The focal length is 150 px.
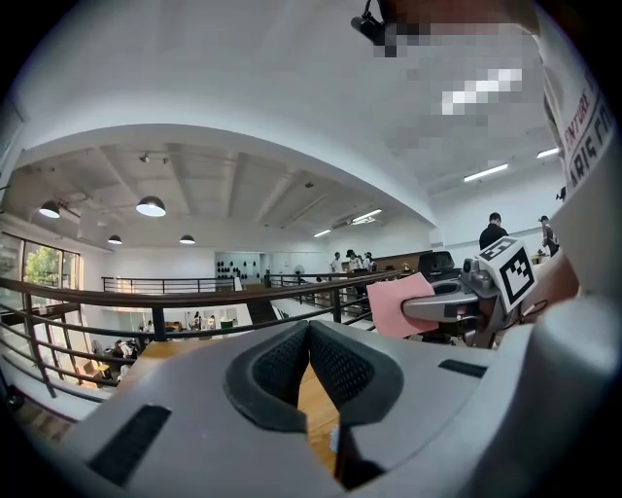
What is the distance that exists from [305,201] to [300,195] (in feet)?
1.152

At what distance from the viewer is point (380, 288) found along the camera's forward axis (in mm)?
216

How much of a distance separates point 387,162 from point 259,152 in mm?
2306

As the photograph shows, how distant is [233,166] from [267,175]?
83.2 centimetres

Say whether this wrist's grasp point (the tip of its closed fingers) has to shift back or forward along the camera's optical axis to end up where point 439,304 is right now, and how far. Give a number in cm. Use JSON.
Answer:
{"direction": "forward", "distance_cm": 3.3}

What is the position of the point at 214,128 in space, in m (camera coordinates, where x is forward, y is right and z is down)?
(0.753, -0.660, -0.850)

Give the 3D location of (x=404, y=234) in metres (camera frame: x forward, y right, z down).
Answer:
(4.398, 3.238, -0.488)

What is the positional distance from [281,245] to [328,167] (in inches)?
184.81

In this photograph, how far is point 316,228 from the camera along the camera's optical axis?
6.028 m

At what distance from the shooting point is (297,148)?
1.127m

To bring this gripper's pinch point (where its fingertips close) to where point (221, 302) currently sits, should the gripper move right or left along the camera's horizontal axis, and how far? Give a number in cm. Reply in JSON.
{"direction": "left", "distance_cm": 49.5}

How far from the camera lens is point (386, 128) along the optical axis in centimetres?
206.2

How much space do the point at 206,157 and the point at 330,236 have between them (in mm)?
4916

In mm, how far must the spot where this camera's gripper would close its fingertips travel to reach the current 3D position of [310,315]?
1018

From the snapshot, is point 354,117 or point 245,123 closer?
point 245,123

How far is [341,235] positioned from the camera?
5860 millimetres

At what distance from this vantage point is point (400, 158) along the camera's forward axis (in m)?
2.634

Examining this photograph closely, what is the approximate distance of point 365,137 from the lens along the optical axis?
1.993m

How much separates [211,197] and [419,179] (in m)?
5.986

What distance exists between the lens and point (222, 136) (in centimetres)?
83.4

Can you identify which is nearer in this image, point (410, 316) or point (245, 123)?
point (410, 316)

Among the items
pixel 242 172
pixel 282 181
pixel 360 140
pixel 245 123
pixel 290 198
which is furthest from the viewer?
pixel 290 198

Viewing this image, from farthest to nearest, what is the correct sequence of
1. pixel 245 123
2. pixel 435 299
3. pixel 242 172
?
1. pixel 242 172
2. pixel 245 123
3. pixel 435 299

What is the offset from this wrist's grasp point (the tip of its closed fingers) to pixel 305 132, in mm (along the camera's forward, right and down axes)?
(1127, -33, -1216)

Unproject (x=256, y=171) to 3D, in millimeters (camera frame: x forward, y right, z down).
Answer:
(3137, -1231, -1844)

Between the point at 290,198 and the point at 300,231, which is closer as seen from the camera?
the point at 290,198

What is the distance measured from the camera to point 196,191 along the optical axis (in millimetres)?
3335
